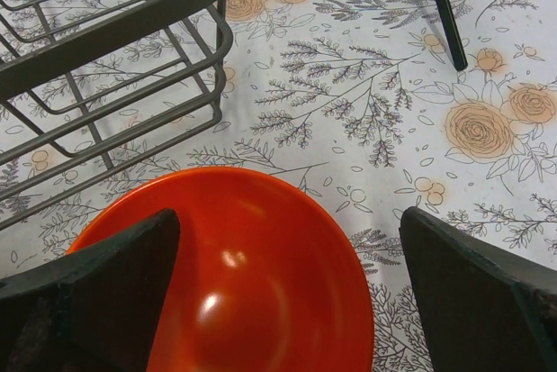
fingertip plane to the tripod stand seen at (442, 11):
14.8 cm
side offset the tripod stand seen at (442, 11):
Right 9.5 cm
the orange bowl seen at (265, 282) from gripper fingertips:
3.7 cm
